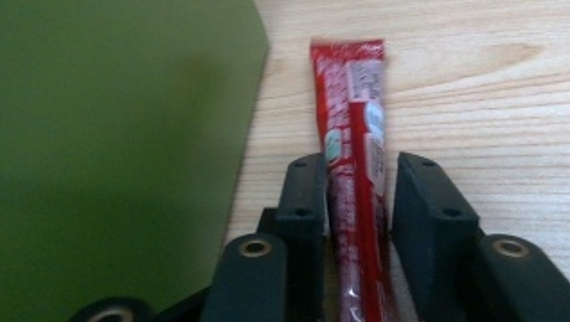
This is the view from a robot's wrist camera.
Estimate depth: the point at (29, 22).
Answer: 6.3cm
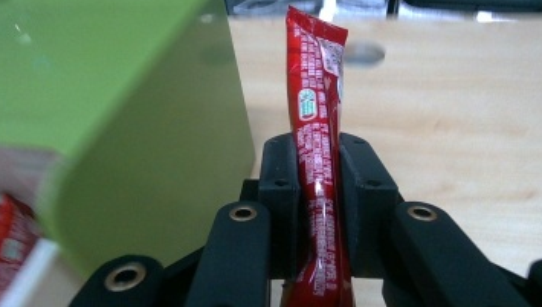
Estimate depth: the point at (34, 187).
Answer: 15.9cm
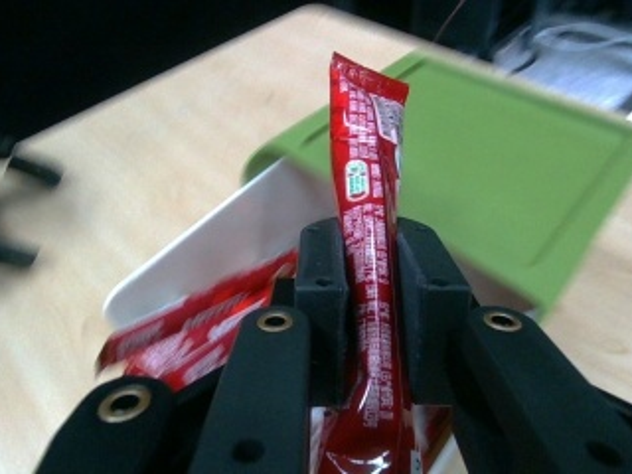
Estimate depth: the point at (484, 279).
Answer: 15.8cm
